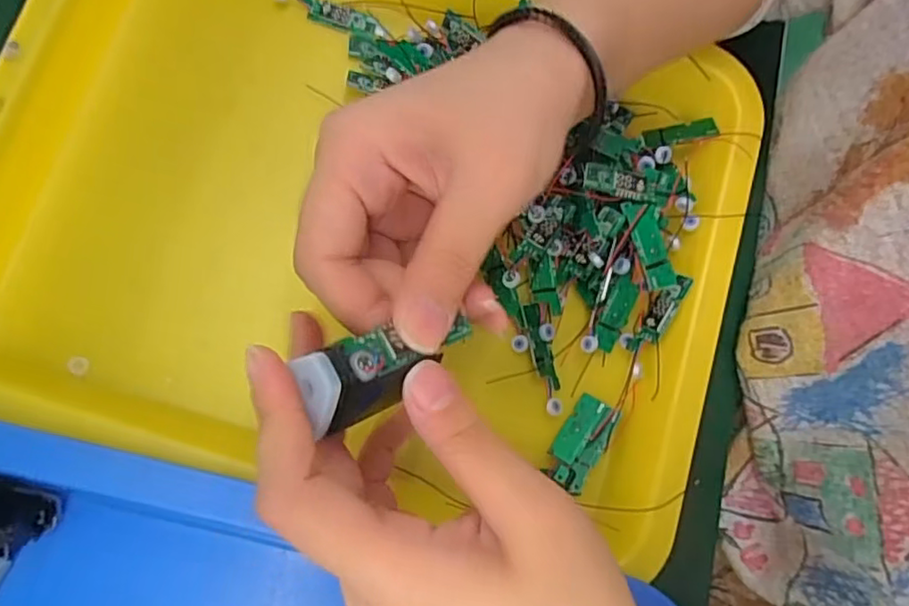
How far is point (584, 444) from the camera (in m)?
0.28
